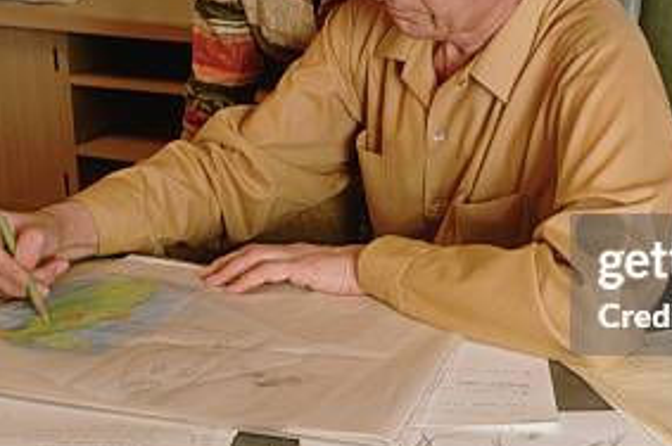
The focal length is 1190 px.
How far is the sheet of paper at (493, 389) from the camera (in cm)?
101.4
